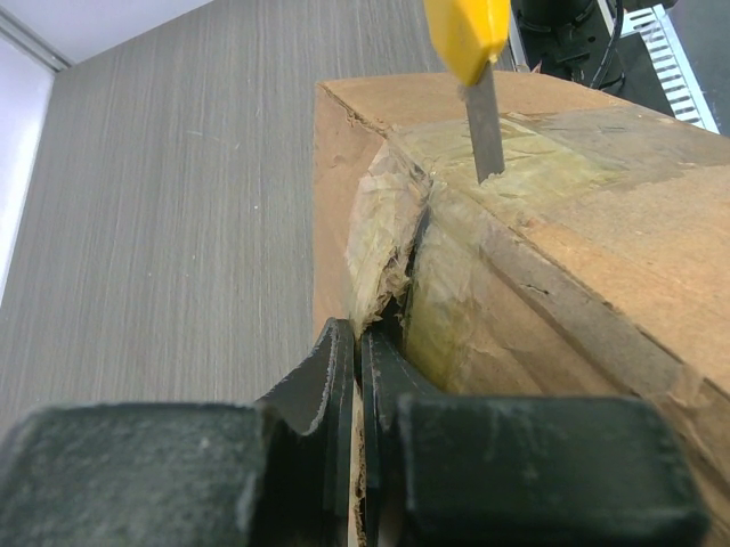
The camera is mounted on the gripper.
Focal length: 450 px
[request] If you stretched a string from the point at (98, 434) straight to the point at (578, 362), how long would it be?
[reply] 7.4 centimetres.
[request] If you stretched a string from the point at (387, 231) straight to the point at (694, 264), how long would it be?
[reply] 6.6 centimetres.
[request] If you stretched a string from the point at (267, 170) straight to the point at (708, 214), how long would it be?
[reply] 46.1 centimetres.
